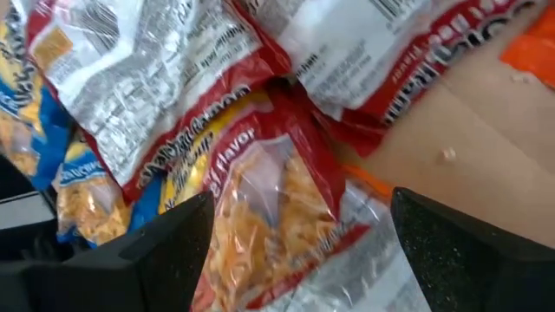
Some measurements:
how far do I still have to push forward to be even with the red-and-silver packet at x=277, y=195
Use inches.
0.5 inches
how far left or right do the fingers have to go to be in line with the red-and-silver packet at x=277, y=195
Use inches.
left: 0.4 inches
